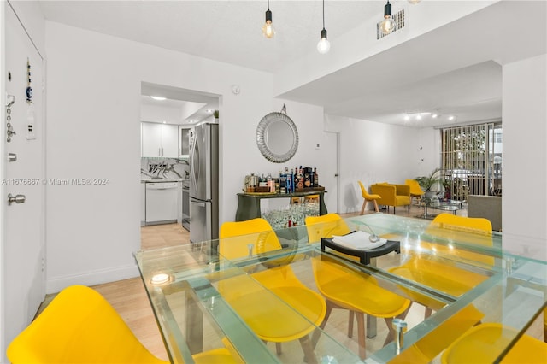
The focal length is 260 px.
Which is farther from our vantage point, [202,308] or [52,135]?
[52,135]

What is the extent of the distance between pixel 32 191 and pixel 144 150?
12.9ft

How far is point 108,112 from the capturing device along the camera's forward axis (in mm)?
2713

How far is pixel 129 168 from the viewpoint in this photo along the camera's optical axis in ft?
9.32

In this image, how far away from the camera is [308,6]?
2.20 m

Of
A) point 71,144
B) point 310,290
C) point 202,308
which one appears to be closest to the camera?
point 202,308

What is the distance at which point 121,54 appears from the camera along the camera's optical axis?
2779mm

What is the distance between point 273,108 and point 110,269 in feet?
9.12

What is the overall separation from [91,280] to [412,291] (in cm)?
285

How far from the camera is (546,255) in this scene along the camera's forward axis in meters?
1.58

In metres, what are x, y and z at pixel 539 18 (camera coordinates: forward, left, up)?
(1.79, -1.79, 1.10)

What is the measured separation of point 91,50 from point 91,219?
5.50ft

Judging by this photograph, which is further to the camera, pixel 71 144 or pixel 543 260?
pixel 71 144

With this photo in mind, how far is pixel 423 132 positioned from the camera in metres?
8.62

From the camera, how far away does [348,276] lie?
157cm

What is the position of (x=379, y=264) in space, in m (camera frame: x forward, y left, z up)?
(1.68, -0.67, -0.52)

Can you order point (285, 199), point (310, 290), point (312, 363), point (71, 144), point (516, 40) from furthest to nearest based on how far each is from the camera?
point (285, 199) → point (71, 144) → point (516, 40) → point (310, 290) → point (312, 363)

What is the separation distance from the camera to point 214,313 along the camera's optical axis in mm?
922

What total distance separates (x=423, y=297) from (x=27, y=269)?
2.45 metres

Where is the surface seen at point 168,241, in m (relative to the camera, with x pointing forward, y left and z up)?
(4.30, 1.70, -0.96)

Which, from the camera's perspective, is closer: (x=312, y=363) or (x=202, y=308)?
(x=312, y=363)

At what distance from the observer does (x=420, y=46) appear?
2.20 meters

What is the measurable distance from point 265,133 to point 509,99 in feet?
8.69
